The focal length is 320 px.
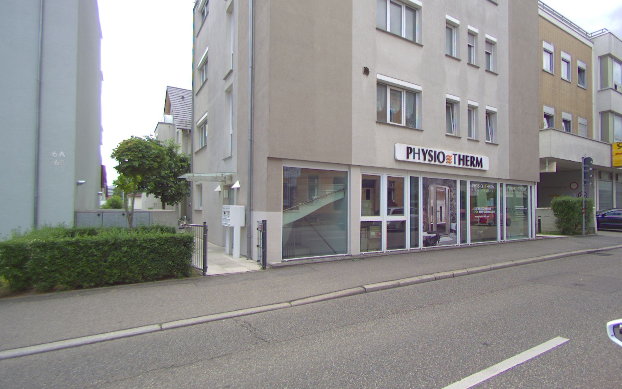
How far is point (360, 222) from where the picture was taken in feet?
31.9

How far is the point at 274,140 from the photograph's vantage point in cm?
791

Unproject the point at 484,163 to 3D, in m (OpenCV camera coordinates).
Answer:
(6.63, -1.25, 12.40)

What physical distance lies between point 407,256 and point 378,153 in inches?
120

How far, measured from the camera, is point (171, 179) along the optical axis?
68.9 feet

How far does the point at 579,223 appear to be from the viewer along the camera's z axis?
620 inches

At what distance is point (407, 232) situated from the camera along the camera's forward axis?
10.5 metres

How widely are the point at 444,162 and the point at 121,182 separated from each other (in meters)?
16.5

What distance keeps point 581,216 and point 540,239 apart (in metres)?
5.95

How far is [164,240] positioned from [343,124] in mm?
5471

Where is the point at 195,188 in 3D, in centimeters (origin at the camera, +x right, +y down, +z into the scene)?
(-579, -40, 1564)

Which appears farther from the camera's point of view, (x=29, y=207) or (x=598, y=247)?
(x=598, y=247)

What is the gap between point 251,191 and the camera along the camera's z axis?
8.67m

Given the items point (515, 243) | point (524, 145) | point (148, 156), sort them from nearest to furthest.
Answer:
point (148, 156) < point (515, 243) < point (524, 145)

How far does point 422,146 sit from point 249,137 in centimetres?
569

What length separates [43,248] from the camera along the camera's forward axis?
17.6 ft

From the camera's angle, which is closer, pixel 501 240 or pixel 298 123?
pixel 298 123

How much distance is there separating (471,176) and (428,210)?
2698 mm

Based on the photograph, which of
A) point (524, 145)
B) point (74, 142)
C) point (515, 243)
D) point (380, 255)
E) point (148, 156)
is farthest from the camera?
point (524, 145)

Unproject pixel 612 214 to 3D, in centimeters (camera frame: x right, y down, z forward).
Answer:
(1822, 102, 1946)

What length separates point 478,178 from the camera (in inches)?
500

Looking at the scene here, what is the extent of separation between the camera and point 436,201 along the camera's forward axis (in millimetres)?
11364

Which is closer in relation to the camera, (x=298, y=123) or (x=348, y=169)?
(x=298, y=123)
